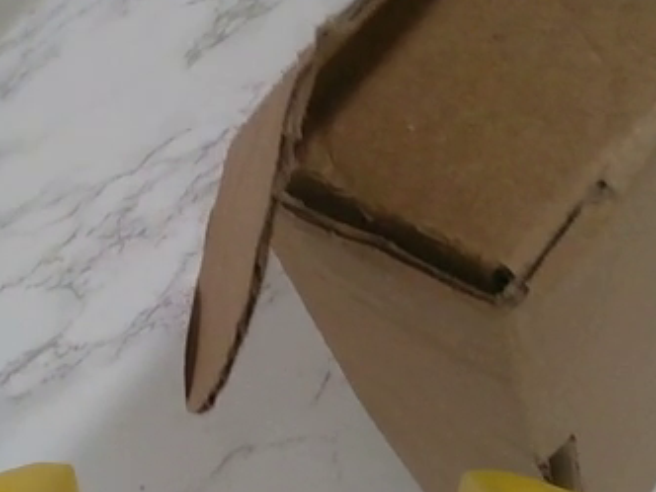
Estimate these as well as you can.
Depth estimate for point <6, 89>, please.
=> Point <6, 89> is at a depth of 46 centimetres.
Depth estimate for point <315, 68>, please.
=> Point <315, 68> is at a depth of 11 centimetres.
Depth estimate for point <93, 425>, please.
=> Point <93, 425> is at a depth of 30 centimetres.
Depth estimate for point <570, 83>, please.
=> Point <570, 83> is at a depth of 11 centimetres.
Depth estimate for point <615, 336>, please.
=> Point <615, 336> is at a depth of 13 centimetres.
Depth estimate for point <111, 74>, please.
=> Point <111, 74> is at a depth of 43 centimetres.
